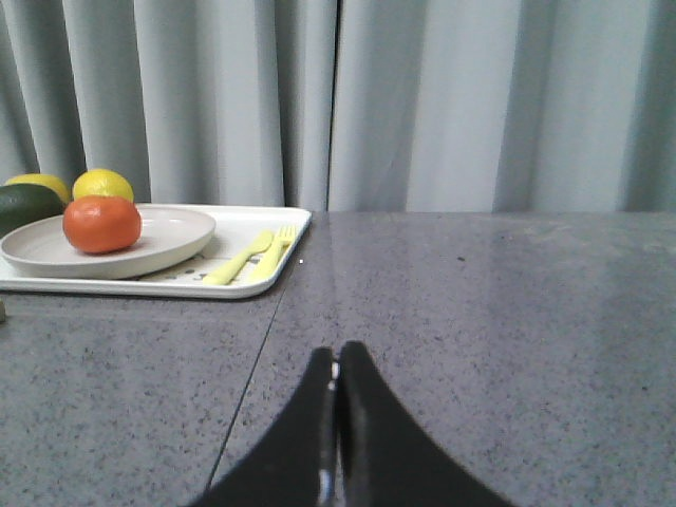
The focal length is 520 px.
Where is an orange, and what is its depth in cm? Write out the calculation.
Location: (101, 224)
Endpoints: (101, 196), (101, 252)
Size in the image = 252 - 196 = 56 px
Physical size ~ 5.5 cm
Depth = focal length * physical size / size in the image = 520 * 5.5 / 56 = 51.1 cm
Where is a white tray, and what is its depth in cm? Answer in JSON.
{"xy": [238, 222], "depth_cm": 65.0}
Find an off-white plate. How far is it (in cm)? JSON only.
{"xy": [174, 232], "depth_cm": 60.3}
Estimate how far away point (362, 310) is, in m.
0.416
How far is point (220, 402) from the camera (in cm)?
30.0
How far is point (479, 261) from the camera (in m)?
0.523
